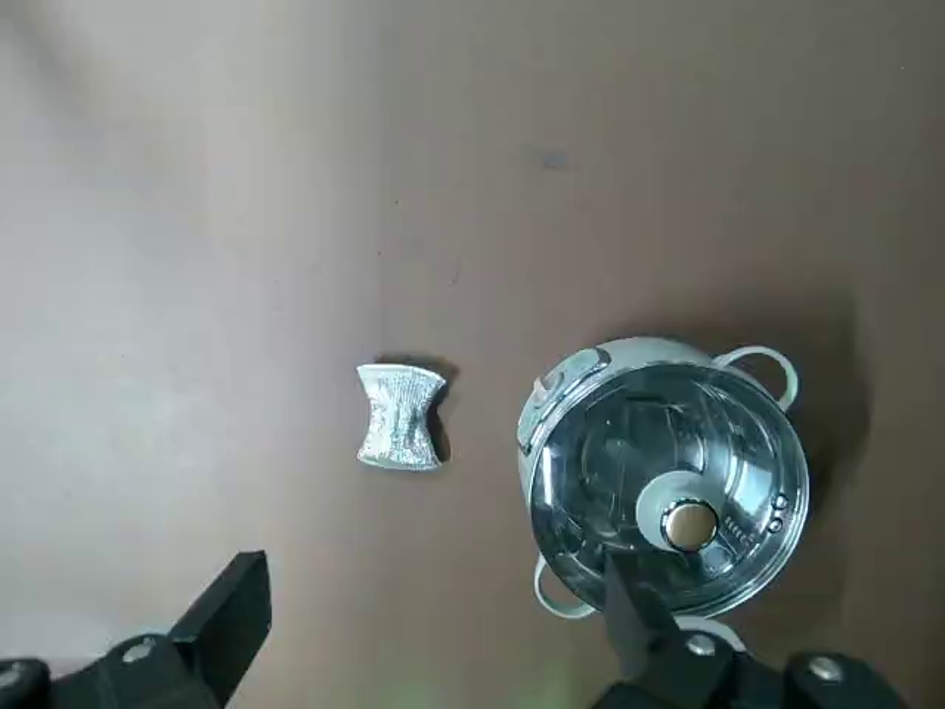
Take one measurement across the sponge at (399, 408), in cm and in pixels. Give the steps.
Real size ≈ 11.8 cm
Endpoints: (395, 469), (402, 364)
Size in the image = √((402 − 395)² + (469 − 364)²) = 105 px
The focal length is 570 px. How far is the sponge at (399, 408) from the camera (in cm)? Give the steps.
Distance from the camera = focal length × real size ÷ size in the image = 570 × 11.8 ÷ 105 = 64.1 cm
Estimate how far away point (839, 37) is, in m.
0.548
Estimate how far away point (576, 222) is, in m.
0.588
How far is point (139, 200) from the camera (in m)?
0.606
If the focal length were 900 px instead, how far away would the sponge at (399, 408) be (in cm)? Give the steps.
Distance from the camera = focal length × real size ÷ size in the image = 900 × 11.8 ÷ 105 = 101.1 cm
